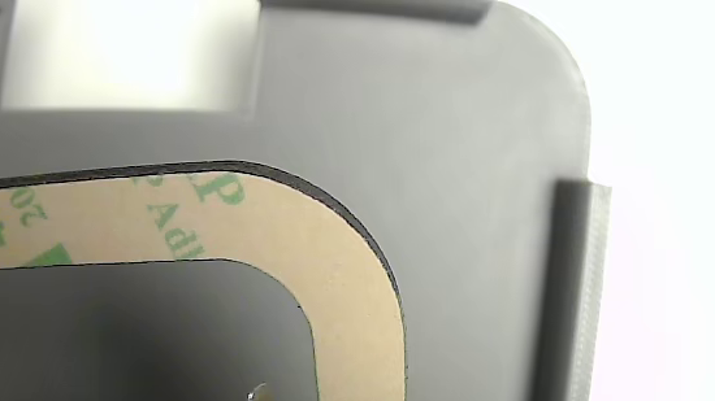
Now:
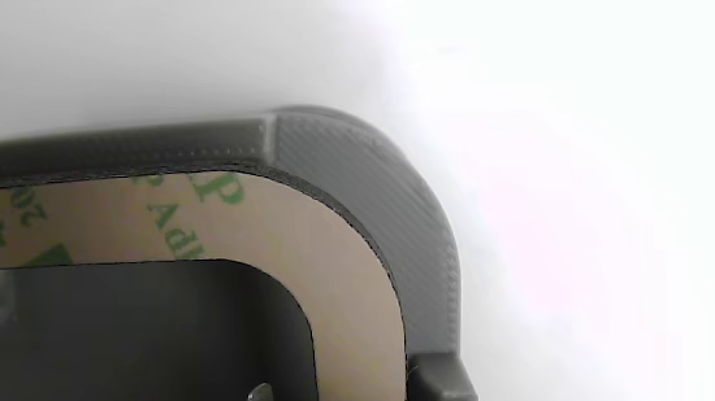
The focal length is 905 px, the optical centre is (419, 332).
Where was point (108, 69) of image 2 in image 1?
out of view
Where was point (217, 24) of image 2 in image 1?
out of view
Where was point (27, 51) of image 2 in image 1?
out of view
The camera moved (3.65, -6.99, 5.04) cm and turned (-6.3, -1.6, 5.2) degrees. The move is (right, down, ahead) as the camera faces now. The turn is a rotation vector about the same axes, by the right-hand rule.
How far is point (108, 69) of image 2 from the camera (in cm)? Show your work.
Same point in image 1: out of view, so can't triangulate
Depth ≈ 19.3 cm
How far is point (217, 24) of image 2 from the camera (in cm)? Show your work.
Same point in image 1: out of view, so can't triangulate
Depth ≈ 19.3 cm
